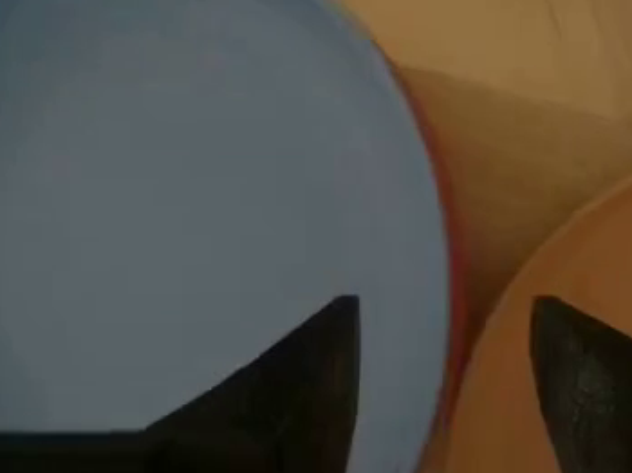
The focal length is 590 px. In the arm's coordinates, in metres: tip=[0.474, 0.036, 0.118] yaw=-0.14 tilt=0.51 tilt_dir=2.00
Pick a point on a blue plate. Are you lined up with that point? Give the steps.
Blue plate: at (132, 174)
Spot straight below the gripper: (497, 308)
Offset right in the picture ~ -0.108 m
Offset up in the picture ~ 0.040 m
Picture right, in the arm's axes = (cos(yaw), sin(yaw)) = (cos(-0.14), sin(-0.14)) = (0.990, -0.140)
Picture up, in the arm's axes = (-sin(yaw), cos(yaw)) = (0.140, 0.990)
Move = offset right * picture right + offset up * picture up = -0.108 * (0.990, -0.140) + 0.040 * (0.140, 0.990) = (-0.101, 0.055) m
Goal = tip + move = (0.474, 0.036) + (-0.101, 0.055) = (0.373, 0.091) m
Distance to move = sqrt((-0.101)**2 + 0.055**2) = 0.115 m
Lined up (within 0.02 m)? 0.115 >= 0.02, so no
